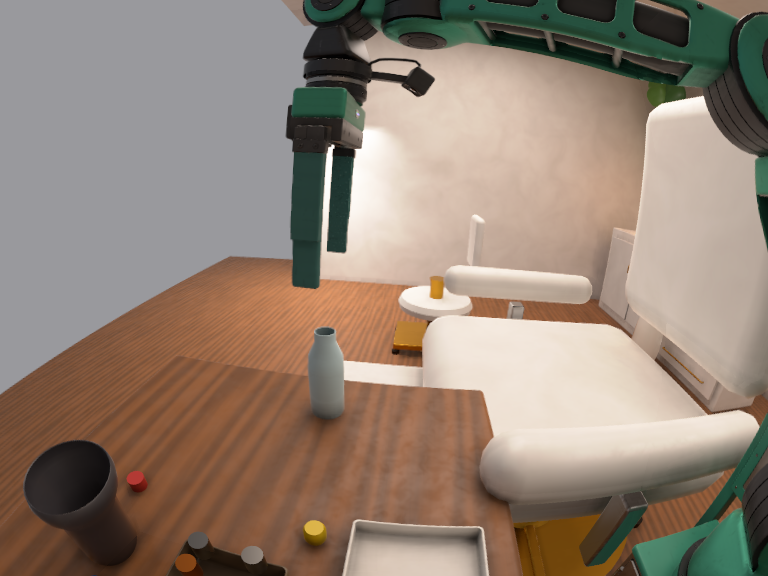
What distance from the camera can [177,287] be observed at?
359.9cm

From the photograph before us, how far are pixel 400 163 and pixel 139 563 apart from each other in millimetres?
3755

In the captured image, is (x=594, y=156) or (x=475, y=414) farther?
(x=594, y=156)

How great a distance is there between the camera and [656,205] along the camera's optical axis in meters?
1.05

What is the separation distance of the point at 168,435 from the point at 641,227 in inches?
64.34

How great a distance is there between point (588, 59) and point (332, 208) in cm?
32.8

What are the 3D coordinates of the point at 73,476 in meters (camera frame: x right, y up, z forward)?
(-0.431, -0.262, 0.319)

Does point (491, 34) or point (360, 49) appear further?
point (360, 49)

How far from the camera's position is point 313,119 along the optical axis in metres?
0.28

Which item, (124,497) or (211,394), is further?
(211,394)

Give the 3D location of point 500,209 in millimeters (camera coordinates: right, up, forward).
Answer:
(1251, 843, 3675)

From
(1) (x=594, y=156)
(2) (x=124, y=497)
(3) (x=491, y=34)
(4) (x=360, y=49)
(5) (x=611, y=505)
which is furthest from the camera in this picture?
(1) (x=594, y=156)

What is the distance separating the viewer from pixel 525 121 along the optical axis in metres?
3.35

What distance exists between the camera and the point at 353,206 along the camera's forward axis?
3817mm

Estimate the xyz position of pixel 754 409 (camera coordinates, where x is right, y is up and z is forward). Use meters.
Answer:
(2.804, -0.920, 1.574)

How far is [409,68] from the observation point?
10.790 ft

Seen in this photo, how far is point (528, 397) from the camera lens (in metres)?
0.89

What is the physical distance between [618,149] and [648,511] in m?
3.70

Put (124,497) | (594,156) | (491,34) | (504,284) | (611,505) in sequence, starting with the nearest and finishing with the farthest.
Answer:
(491,34) < (124,497) < (611,505) < (504,284) < (594,156)

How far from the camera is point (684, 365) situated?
2022 mm

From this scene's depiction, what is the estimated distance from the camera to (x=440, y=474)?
1.788 ft

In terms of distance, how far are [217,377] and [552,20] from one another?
880 millimetres

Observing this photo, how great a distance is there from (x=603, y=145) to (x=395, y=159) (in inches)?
93.42
